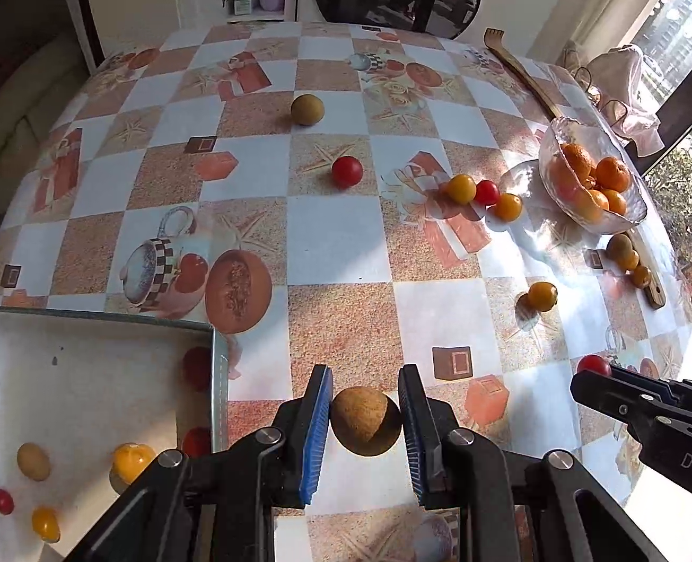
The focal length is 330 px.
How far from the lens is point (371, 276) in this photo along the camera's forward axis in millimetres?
201

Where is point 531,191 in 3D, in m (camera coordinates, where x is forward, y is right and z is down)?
(0.251, 0.164, -0.081)

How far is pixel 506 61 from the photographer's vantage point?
1.178ft

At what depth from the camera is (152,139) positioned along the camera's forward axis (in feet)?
0.763

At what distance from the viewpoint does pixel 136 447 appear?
134 mm

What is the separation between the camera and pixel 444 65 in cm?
32.4

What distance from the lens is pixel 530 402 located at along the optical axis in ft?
0.579

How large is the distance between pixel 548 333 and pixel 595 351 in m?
0.053

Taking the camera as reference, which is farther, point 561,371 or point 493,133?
point 493,133

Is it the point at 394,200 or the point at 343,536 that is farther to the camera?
the point at 394,200

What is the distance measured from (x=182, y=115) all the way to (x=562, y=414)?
391 millimetres

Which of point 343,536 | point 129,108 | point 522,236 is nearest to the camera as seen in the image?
point 343,536

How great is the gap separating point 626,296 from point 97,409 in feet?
1.381

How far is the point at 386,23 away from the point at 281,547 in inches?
79.67

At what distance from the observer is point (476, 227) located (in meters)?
0.225

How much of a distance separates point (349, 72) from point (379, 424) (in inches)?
12.84

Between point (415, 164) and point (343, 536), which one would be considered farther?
point (415, 164)

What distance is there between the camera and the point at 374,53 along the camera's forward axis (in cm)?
31.5

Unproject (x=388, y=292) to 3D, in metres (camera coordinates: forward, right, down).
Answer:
(0.197, 0.026, 0.007)

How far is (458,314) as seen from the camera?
196 millimetres

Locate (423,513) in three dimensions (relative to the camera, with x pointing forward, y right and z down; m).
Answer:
(0.146, 0.042, 0.130)

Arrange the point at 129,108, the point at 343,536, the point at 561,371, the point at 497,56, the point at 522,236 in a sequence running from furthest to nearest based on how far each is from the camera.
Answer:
1. the point at 497,56
2. the point at 129,108
3. the point at 522,236
4. the point at 561,371
5. the point at 343,536

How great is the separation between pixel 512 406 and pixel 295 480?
161mm
